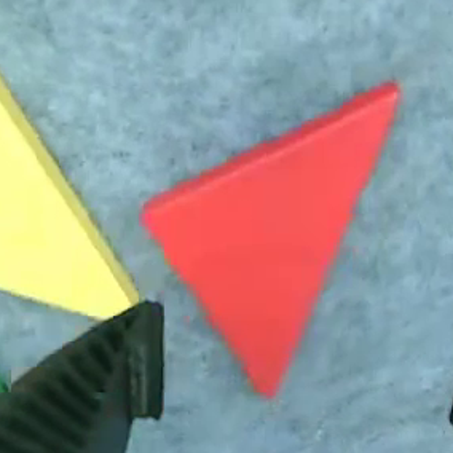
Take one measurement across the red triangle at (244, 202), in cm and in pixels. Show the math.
True size ≈ 3.9 cm
Endpoints: (191, 179), (339, 243)
Apparent size = √((339 − 191)² + (243 − 179)²) = 161 px
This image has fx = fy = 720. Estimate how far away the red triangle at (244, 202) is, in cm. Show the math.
Distance = focal length × true size ÷ apparent size = 720 × 3.9 ÷ 161 = 17.4 cm
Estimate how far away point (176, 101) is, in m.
0.169
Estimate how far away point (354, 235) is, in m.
0.183
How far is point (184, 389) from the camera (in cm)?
20.8
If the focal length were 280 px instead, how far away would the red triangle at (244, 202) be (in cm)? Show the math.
Distance = focal length × true size ÷ apparent size = 280 × 3.9 ÷ 161 = 6.8 cm
